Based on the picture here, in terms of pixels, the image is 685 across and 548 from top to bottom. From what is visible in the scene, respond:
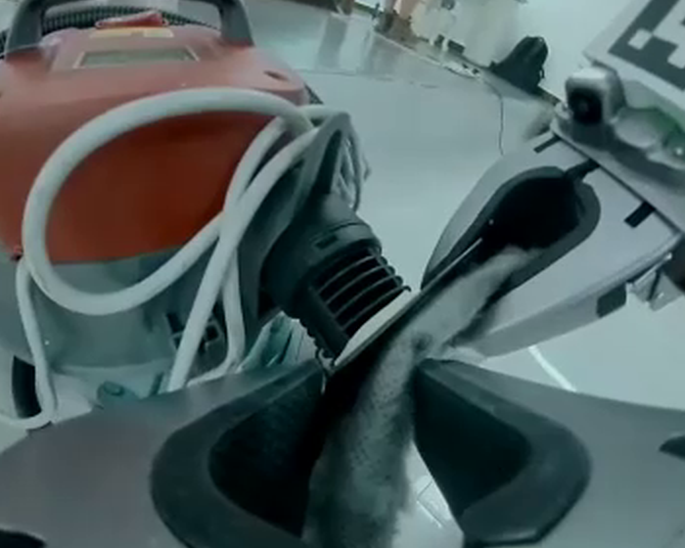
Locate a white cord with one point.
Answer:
(118, 145)

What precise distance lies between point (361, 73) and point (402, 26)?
167.9 centimetres

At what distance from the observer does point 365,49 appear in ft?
3.256

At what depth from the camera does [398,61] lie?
101.6 cm

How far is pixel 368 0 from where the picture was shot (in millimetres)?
2977

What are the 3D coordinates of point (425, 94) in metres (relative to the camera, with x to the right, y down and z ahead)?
(0.266, -0.569, 0.810)

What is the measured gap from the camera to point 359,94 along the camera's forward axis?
64.0 centimetres

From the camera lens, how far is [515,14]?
1.862 metres

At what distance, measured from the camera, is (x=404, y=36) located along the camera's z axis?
1780 millimetres

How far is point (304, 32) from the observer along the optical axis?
3.065ft

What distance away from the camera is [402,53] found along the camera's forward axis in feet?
3.926

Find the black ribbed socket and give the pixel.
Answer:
(347, 282)

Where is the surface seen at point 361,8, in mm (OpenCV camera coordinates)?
(215, -3636, 3076)
